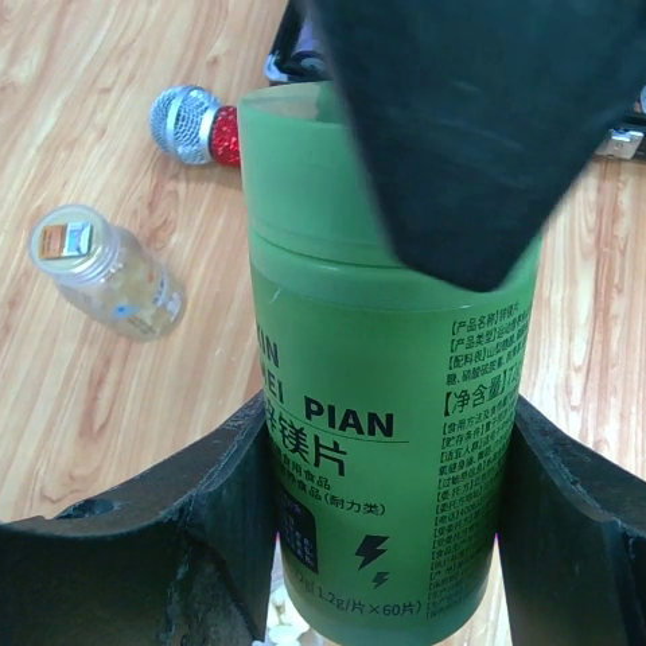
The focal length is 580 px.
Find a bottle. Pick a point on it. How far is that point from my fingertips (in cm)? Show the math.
Where the fingertips would meet: pixel (392, 396), depth ~ 14.9 cm
Bottle: pixel (393, 349), depth ~ 8.4 cm
Forward = object depth - fingertip depth = 8.4 - 14.9 = -6.5 cm
Right of the fingertips ~ 0.1 cm
Down from the fingertips ~ -1.4 cm
Distance = sqrt(forward**2 + right**2 + down**2) = sqrt((-6.5)**2 + 0.1**2 + (-1.4)**2) = 6.6 cm
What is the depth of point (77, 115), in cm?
43.1
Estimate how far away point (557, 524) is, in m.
0.090
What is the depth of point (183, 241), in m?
0.394
